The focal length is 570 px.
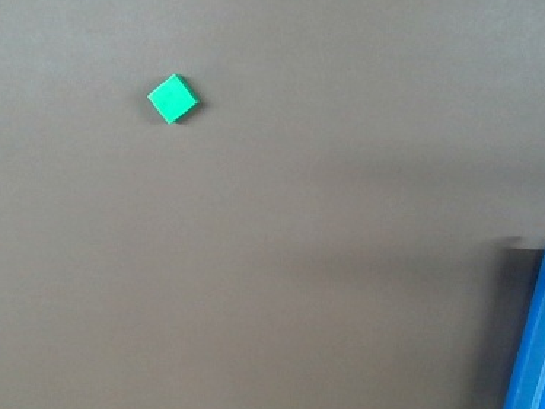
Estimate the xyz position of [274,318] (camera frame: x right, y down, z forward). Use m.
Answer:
(0.002, 0.129, 0.634)

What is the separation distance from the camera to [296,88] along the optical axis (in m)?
0.589

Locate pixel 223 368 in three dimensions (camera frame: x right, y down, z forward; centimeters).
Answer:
(-5.7, 19.2, 64.4)

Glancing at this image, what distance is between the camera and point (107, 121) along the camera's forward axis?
591 mm

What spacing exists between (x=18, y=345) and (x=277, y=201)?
0.349m

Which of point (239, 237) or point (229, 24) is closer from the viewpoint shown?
point (229, 24)

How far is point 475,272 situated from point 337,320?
0.159 meters

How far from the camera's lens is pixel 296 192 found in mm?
608

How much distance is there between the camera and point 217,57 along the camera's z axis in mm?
582

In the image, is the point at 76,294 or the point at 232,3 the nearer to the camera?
the point at 232,3

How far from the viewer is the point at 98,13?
57.1 cm

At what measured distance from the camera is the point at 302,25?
0.578 metres

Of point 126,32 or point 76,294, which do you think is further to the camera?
point 76,294

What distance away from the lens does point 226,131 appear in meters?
0.595

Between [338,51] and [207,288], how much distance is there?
28.6cm

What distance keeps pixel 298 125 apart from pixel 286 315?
0.687 ft

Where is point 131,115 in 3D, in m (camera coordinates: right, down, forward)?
(-0.147, -0.092, 0.590)

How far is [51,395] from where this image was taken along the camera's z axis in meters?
0.647

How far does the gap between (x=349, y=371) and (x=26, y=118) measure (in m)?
0.454

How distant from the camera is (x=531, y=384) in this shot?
59.7 centimetres

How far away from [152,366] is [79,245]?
0.539ft
